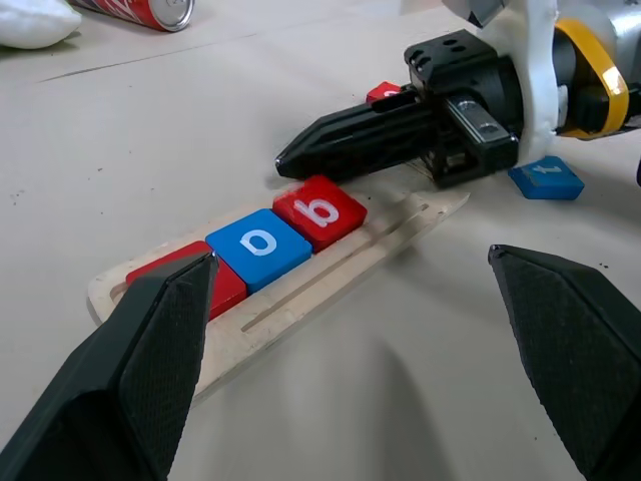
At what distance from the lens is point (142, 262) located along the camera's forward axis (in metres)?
0.14

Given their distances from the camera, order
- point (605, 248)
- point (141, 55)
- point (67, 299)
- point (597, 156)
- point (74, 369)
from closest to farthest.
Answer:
point (74, 369) → point (67, 299) → point (605, 248) → point (597, 156) → point (141, 55)

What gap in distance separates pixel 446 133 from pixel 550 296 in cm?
10.7

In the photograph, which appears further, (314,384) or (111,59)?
(111,59)

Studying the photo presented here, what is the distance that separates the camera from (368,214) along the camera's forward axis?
180 millimetres

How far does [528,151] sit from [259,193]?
0.390 feet

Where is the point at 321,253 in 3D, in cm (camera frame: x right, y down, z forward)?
(0.0, 0.5, 15.8)

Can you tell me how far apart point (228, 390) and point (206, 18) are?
0.36 meters

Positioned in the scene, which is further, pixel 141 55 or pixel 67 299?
pixel 141 55

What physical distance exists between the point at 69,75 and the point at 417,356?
272 mm

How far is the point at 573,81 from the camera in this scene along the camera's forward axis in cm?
16.2

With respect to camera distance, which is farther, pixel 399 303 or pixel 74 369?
pixel 399 303

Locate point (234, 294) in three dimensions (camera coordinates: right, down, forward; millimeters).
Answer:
(-29, 18, 134)

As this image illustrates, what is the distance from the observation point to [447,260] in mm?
167

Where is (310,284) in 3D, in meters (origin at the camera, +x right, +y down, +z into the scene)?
(-0.004, 0.016, 0.148)

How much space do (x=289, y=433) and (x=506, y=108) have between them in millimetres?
144

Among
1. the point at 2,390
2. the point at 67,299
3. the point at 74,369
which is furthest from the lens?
the point at 67,299

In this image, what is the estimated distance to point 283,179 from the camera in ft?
0.64

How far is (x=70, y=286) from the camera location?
0.440 feet

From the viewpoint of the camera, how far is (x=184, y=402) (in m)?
0.08

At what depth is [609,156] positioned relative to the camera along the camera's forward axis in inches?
9.71

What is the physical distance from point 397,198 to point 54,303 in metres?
0.14

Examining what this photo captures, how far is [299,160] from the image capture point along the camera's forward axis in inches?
7.21
